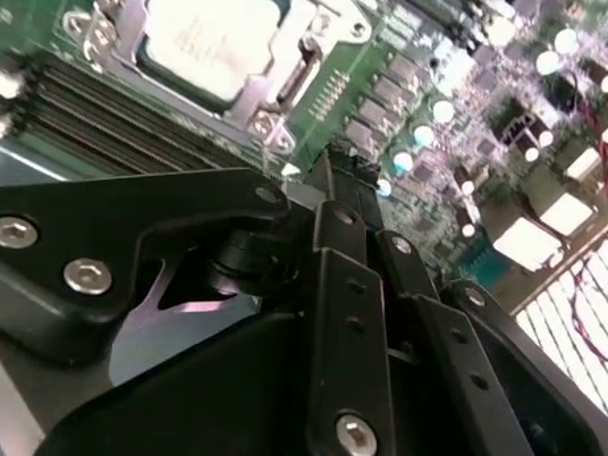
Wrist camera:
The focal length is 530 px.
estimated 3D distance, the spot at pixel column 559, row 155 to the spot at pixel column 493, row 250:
5.1 cm.
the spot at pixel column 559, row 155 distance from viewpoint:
21.6 cm.
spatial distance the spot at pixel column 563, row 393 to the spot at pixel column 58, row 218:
9.1 cm.
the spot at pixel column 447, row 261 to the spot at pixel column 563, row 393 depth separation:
15.8 cm.
